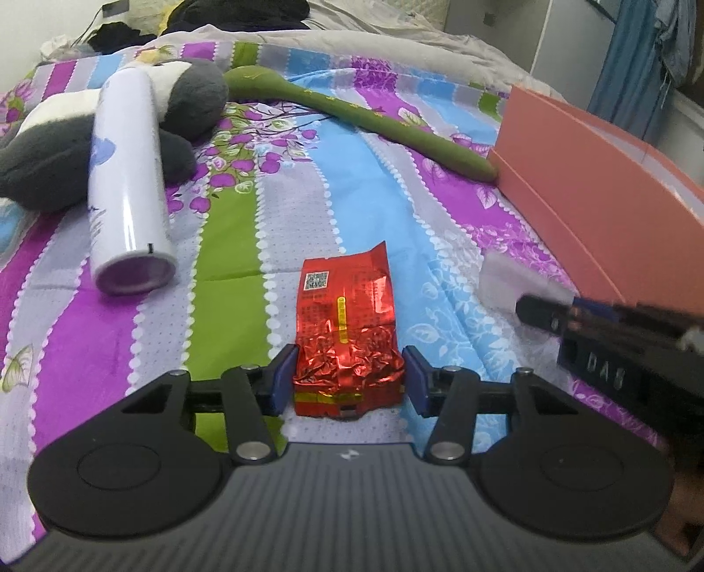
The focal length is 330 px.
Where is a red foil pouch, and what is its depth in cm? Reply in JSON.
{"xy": [350, 362], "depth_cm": 14.2}
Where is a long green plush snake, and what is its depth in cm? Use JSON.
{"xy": [247, 82], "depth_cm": 41.7}
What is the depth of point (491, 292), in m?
0.200
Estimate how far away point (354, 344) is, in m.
0.148
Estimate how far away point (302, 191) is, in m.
0.262
